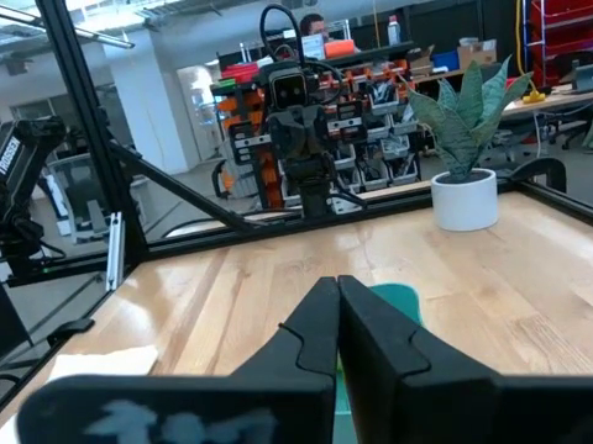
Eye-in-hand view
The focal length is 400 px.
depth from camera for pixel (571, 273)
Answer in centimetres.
approximately 43.2 cm
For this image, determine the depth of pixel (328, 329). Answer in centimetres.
approximately 7.2 cm
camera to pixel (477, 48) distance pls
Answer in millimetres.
approximately 3352 mm
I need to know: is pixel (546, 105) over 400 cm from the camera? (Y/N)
N
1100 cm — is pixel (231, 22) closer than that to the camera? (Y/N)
Y
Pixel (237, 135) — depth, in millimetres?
approximately 548 mm
